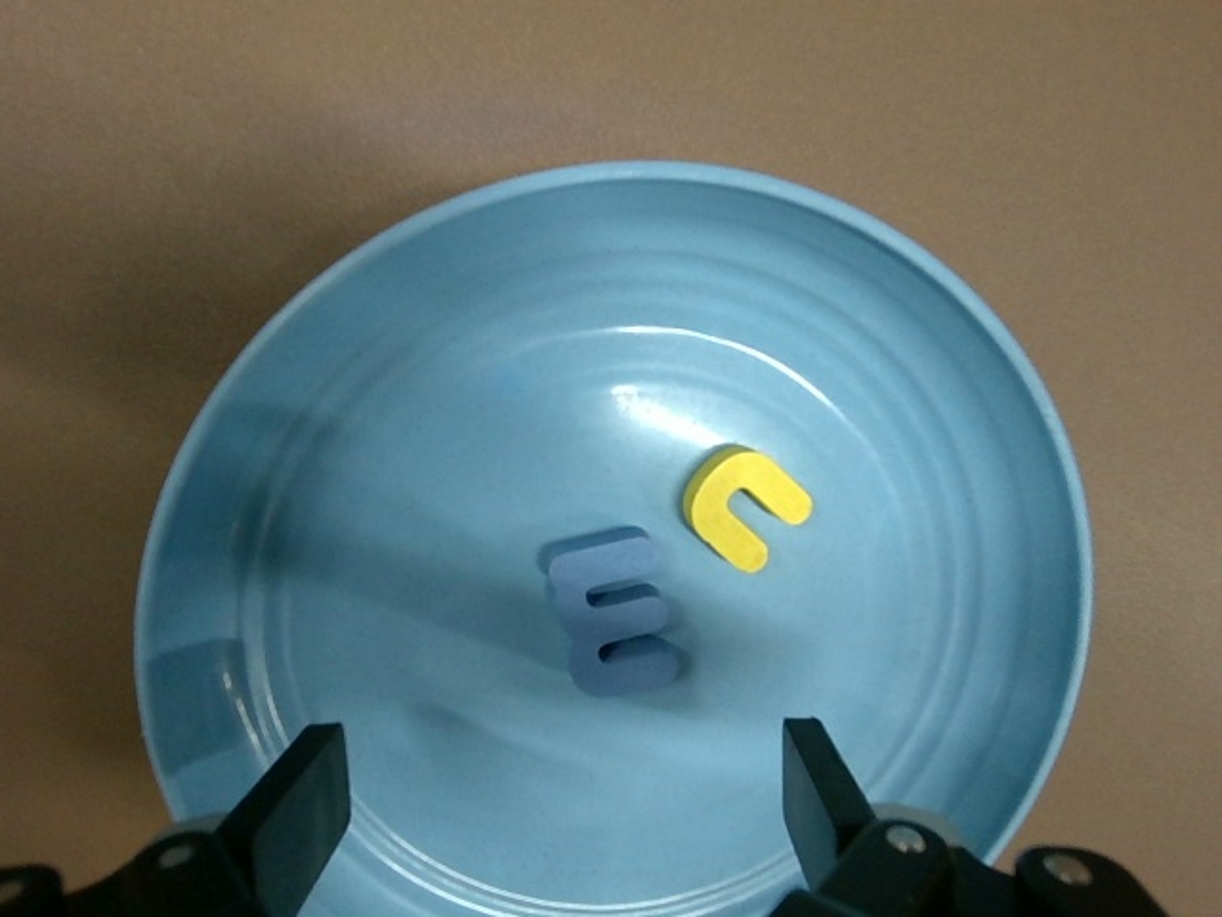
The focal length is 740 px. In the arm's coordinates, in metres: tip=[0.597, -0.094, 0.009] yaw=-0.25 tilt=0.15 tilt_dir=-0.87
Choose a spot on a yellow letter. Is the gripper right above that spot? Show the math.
Yellow letter: pixel (715, 497)
Spot straight below the gripper: (563, 707)
Error right in the picture: about 0.032 m
Error up in the picture: about 0.052 m
Picture right, in the arm's axes = (cos(yaw), sin(yaw)) = (cos(-0.25), sin(-0.25)) = (0.969, -0.247)
Picture up, in the arm's axes = (-sin(yaw), cos(yaw)) = (0.247, 0.969)
Move = error right * picture right + error up * picture up = 0.032 * (0.969, -0.247) + 0.052 * (0.247, 0.969) = (0.044, 0.042) m
New position = tip + move = (0.597, -0.094) + (0.044, 0.042) = (0.641, -0.052) m
Length of the move = sqrt(0.044^2 + 0.042^2) = 0.061 m
Lined up (within 0.02 m)? 0.061 >= 0.02, so no
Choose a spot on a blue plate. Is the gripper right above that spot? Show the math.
Blue plate: pixel (251, 556)
Spot straight below the gripper: (563, 707)
Error right in the picture: about -0.064 m
Error up in the picture: about 0.043 m
Picture right, in the arm's axes = (cos(yaw), sin(yaw)) = (cos(-0.25), sin(-0.25)) = (0.969, -0.247)
Picture up, in the arm's axes = (-sin(yaw), cos(yaw)) = (0.247, 0.969)
Move = error right * picture right + error up * picture up = -0.064 * (0.969, -0.247) + 0.043 * (0.247, 0.969) = (-0.051, 0.057) m
New position = tip + move = (0.597, -0.094) + (-0.051, 0.057) = (0.546, -0.037) m
Length of the move = sqrt((-0.051)^2 + 0.057^2) = 0.076 m
Lined up (within 0.02 m)? 0.076 >= 0.02, so no
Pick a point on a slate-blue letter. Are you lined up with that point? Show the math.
Slate-blue letter: pixel (613, 614)
Spot straight below the gripper: (563, 707)
Error right in the picture: about 0.011 m
Error up in the picture: about 0.025 m
Picture right, in the arm's axes = (cos(yaw), sin(yaw)) = (cos(-0.25), sin(-0.25)) = (0.969, -0.247)
Picture up, in the arm's axes = (-sin(yaw), cos(yaw)) = (0.247, 0.969)
Move = error right * picture right + error up * picture up = 0.011 * (0.969, -0.247) + 0.025 * (0.247, 0.969) = (0.017, 0.022) m
New position = tip + move = (0.597, -0.094) + (0.017, 0.022) = (0.614, -0.072) m
Length of the move = sqrt(0.017^2 + 0.022^2) = 0.028 m
Lined up (within 0.02 m)? 0.028 >= 0.02, so no
